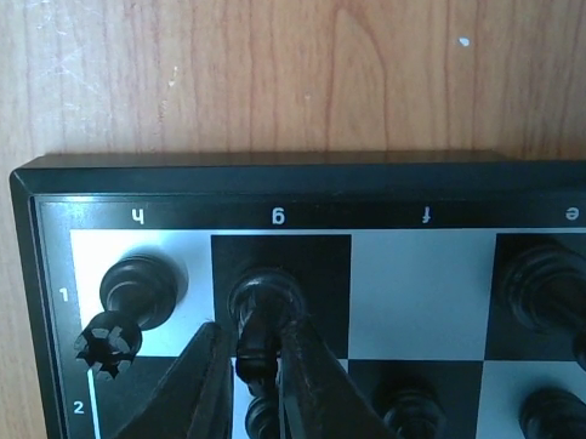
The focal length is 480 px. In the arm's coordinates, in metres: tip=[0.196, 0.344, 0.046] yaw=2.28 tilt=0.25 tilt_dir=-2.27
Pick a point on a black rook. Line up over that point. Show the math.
Black rook: at (140, 288)
Spot straight below the gripper: (254, 344)
Offset right in the image ≈ -0.026 m
Offset up in the image ≈ 0.008 m
Image right, in the arm's axes = (cos(yaw), sin(yaw)) = (cos(2.28), sin(2.28)) = (-0.651, 0.759)
Image up, in the arm's axes = (-sin(yaw), cos(yaw)) = (-0.759, -0.651)
Move = offset right × image right + offset up × image up = -0.026 × (-0.651, 0.759) + 0.008 × (-0.759, -0.651) = (0.011, -0.025) m
Goal = tip + move = (0.196, 0.344) + (0.011, -0.025) = (0.207, 0.319) m
Distance to move = √(0.011² + (-0.025)²) = 0.027 m
Lined up before moving (within 0.02 m)? 0.027 ≥ 0.02, so no
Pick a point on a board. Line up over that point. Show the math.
Board: at (262, 182)
Spot straight below the gripper: (254, 344)
Offset right in the image ≈ 0.001 m
Offset up in the image ≈ 0.030 m
Image right, in the arm's axes = (cos(yaw), sin(yaw)) = (cos(2.28), sin(2.28)) = (-0.651, 0.759)
Image up, in the arm's axes = (-sin(yaw), cos(yaw)) = (-0.759, -0.651)
Move = offset right × image right + offset up × image up = 0.001 × (-0.651, 0.759) + 0.030 × (-0.759, -0.651) = (-0.023, -0.019) m
Goal = tip + move = (0.196, 0.344) + (-0.023, -0.019) = (0.173, 0.325) m
Distance to move = √((-0.023)² + (-0.019)²) = 0.030 m
Lined up before moving (within 0.02 m)? 0.030 ≥ 0.02, so no
